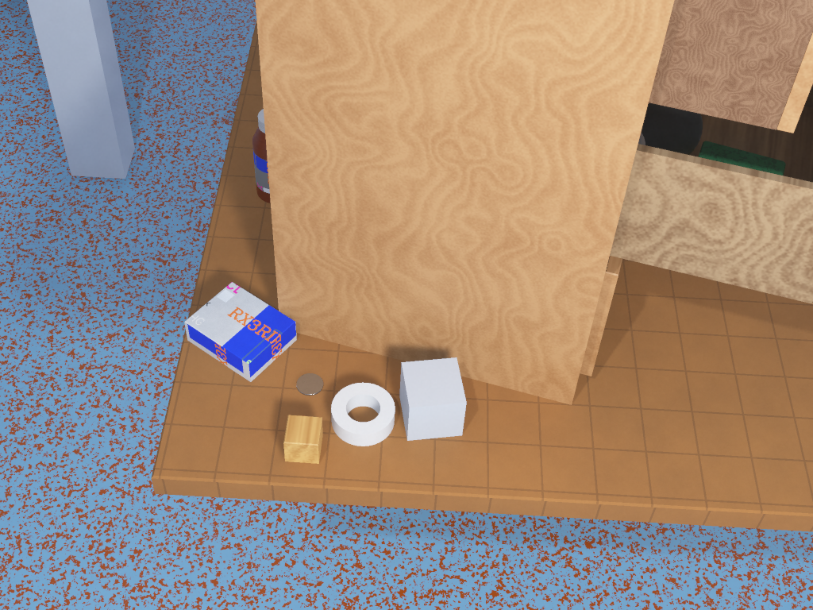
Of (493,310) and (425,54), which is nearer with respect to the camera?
(425,54)

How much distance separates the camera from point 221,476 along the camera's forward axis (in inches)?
39.01

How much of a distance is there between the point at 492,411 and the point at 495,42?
39.1cm

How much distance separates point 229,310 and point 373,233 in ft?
0.65

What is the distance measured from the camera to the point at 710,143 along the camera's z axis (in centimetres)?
98.6

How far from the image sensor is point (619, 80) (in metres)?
0.78

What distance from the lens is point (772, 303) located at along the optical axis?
3.790 feet

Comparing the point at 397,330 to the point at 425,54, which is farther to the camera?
the point at 397,330

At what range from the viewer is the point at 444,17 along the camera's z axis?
783 millimetres

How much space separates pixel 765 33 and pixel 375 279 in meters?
0.41

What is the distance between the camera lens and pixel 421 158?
2.909 ft

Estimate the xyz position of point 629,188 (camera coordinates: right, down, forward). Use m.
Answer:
(0.178, -0.093, 0.881)

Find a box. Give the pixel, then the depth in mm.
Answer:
[240,331], 1064 mm

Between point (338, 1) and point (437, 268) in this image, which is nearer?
point (338, 1)

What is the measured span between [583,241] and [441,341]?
0.666 feet

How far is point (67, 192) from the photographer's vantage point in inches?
95.91

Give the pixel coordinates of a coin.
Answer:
(310, 384)

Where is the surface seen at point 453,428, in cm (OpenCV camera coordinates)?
(4.4, 11.4, 101.9)

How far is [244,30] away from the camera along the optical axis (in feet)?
9.38
